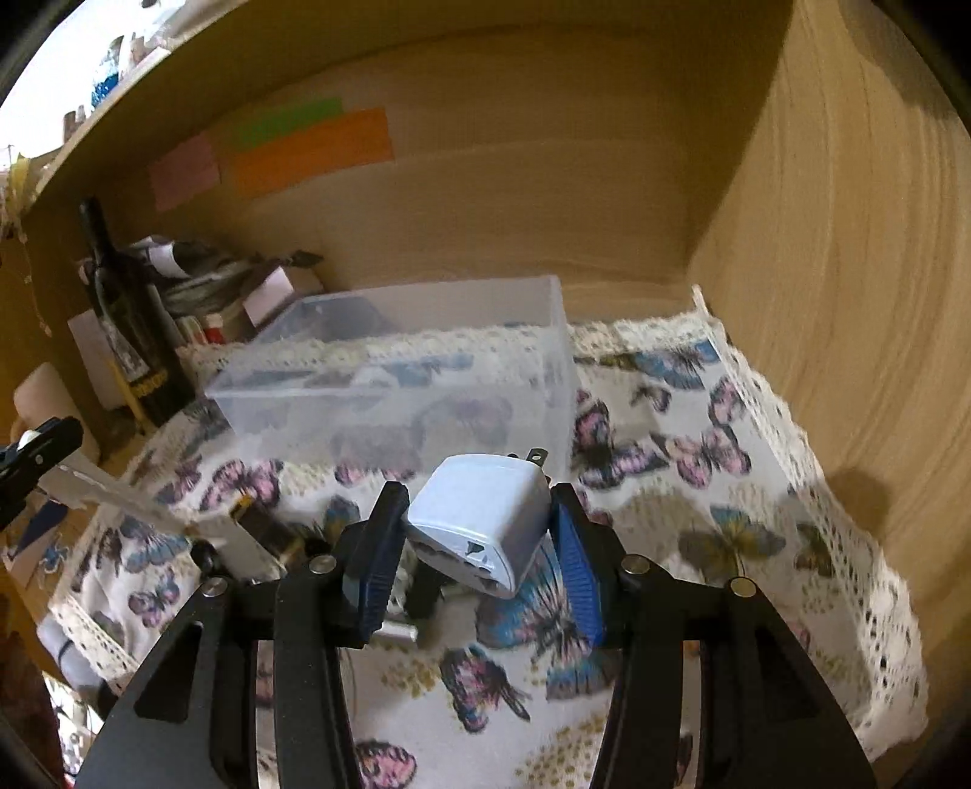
breadth of the white charger (inches)	1.5
the white charger camera range (inches)	3.7
